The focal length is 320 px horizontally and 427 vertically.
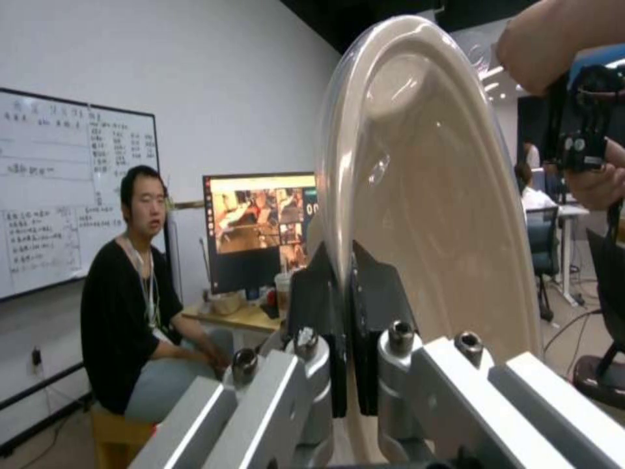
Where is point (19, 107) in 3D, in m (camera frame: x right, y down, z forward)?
(-1.663, -0.560, 1.787)

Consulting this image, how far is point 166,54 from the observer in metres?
2.760

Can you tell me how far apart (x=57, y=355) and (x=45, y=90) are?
1.315 m

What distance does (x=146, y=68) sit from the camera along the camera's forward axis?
2.591 metres

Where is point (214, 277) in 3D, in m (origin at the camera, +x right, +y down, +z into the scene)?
(-0.386, 0.118, 1.261)

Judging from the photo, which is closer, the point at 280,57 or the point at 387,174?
the point at 387,174

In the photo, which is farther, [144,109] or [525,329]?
[144,109]

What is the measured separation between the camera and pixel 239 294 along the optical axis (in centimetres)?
140.3

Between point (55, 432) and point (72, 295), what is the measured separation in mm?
672

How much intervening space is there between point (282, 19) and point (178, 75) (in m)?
2.125

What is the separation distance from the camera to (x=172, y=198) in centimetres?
278.8

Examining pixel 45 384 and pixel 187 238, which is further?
pixel 187 238

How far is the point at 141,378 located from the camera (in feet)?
4.698

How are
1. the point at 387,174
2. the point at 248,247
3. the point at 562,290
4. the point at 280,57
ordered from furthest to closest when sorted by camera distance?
the point at 280,57
the point at 562,290
the point at 248,247
the point at 387,174

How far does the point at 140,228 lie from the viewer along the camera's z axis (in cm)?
149.6

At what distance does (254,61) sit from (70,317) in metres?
2.799

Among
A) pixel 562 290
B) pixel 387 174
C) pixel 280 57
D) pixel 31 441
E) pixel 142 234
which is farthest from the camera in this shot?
pixel 280 57

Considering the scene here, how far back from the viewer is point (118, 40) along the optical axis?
2392 mm

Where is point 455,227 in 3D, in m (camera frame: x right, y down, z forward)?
(0.081, -0.004, 0.178)

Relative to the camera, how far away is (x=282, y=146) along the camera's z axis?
14.385 feet

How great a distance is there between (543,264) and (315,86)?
374.8cm

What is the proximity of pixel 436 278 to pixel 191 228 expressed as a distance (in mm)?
2953

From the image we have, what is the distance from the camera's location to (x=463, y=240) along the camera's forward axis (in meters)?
0.179
